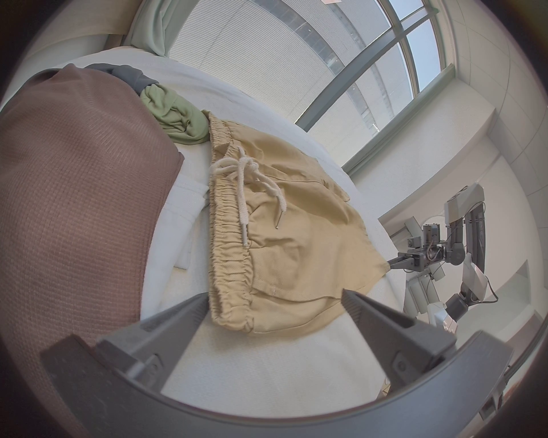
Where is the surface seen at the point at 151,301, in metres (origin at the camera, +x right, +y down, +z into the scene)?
(-0.074, 0.049, 0.065)

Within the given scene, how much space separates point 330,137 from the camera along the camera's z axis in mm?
1453

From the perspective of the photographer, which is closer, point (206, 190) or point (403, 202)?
point (206, 190)

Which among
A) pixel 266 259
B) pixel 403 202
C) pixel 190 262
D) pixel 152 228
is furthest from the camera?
pixel 403 202

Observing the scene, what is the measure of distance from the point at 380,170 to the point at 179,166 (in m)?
2.223

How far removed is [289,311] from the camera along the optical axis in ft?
0.368

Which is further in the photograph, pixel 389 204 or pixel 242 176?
pixel 389 204

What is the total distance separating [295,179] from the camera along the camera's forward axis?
0.797ft

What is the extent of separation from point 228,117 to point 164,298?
0.370 metres

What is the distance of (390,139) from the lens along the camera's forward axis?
1.469m

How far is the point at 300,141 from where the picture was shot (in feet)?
2.318

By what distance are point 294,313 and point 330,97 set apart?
61.97 inches

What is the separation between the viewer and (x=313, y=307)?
0.429 feet

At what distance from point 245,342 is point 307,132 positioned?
1626 millimetres

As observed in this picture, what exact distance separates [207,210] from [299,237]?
0.337 ft

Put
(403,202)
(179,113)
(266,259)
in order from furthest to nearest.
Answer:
(403,202)
(179,113)
(266,259)

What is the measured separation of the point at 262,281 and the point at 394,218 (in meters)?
2.667

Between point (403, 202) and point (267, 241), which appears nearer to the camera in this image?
point (267, 241)

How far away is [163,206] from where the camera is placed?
0.317 ft

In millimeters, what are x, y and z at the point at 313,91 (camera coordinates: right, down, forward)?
(363, -1180, 1060)

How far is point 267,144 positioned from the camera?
0.238 m

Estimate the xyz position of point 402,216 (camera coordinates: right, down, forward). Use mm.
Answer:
(2028, -53, 1852)

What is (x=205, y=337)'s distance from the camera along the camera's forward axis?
7.7 cm
